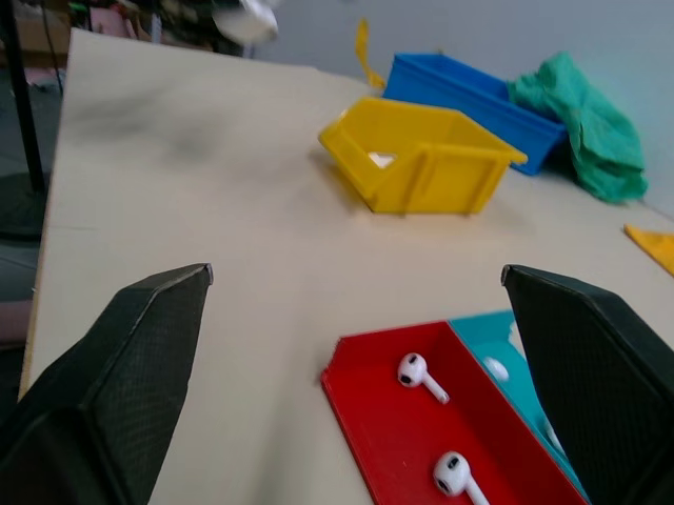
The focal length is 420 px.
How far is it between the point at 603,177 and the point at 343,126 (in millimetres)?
491

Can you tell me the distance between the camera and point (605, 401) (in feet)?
0.212

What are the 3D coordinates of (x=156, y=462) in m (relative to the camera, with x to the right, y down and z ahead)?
(-0.030, 0.036, 0.069)

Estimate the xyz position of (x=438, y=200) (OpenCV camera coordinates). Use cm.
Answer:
(10.9, -5.3, 43.2)

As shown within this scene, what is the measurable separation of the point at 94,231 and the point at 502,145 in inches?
16.42

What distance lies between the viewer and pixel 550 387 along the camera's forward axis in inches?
3.13

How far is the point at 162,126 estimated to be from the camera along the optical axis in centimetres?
43.9

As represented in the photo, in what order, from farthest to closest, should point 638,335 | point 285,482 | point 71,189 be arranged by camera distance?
point 71,189
point 285,482
point 638,335

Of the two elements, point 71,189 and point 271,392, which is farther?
point 71,189

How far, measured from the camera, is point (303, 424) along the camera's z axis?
0.700 ft

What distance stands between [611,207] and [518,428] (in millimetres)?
599

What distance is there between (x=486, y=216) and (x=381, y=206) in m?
0.158

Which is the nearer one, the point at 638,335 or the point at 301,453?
the point at 638,335

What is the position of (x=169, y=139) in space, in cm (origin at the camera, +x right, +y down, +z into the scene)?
(-16.8, -11.4, 42.0)

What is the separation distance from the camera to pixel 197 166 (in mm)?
391

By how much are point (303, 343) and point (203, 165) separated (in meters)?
0.224

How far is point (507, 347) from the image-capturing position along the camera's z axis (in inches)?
11.49

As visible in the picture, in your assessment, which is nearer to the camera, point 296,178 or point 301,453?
point 301,453

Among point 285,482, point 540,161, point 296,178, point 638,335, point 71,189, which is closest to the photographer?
point 638,335

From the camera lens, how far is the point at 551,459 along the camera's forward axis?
19.1cm

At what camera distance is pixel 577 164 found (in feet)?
2.213

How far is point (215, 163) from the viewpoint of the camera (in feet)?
1.335

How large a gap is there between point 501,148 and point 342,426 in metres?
0.381
